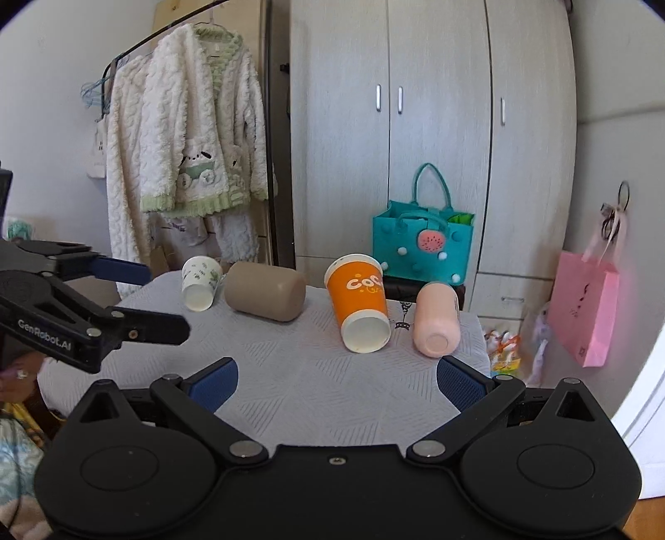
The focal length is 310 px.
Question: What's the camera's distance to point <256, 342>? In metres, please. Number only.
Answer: 0.398

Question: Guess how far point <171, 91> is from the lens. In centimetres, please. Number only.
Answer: 63.2

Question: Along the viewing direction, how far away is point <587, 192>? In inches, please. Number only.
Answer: 30.0

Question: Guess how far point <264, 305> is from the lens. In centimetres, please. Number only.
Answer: 42.3

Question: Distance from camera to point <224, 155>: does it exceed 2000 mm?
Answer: Nope.

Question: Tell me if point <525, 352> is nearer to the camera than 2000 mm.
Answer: Yep.

